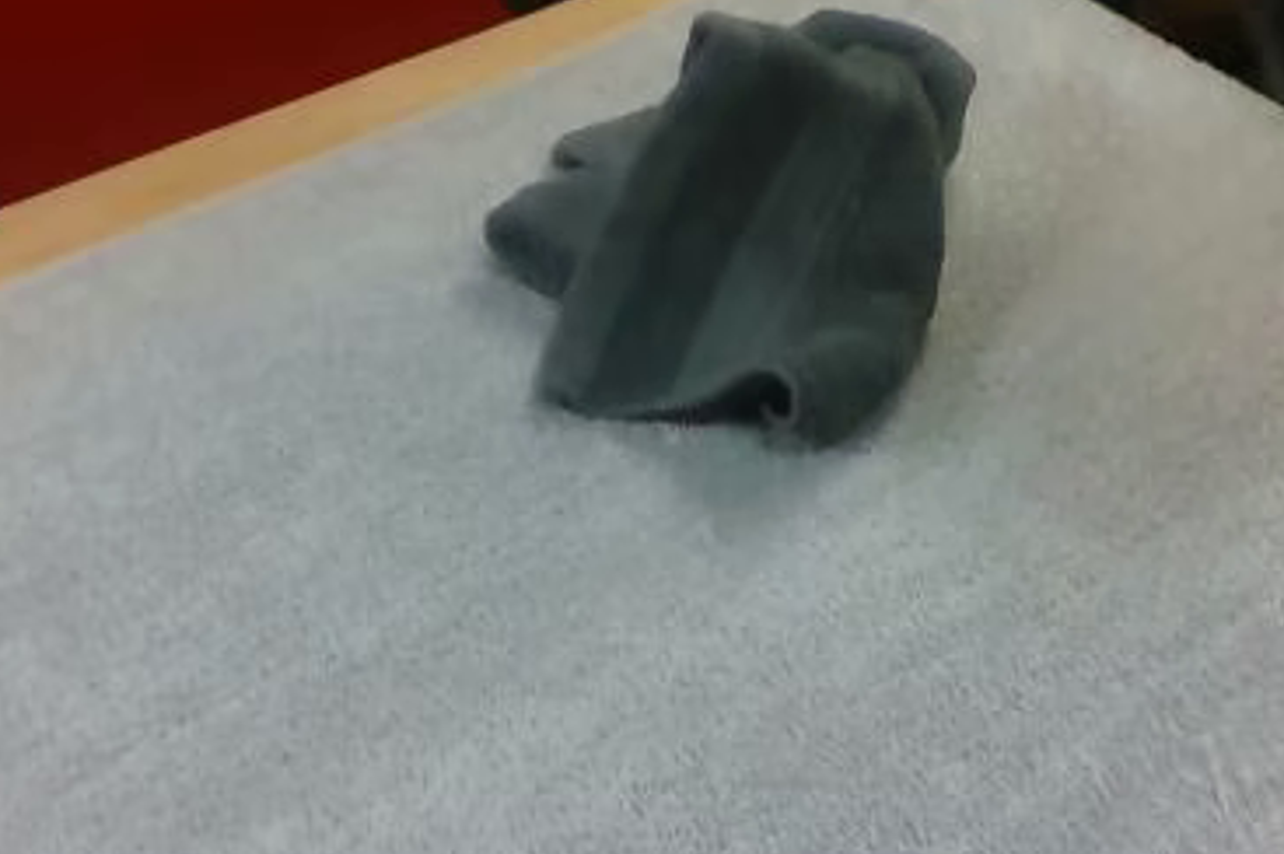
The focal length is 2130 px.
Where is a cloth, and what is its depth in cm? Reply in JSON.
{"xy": [732, 243], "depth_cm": 64.5}
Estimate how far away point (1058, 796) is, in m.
0.549
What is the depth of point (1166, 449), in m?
0.649
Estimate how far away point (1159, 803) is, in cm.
55.1
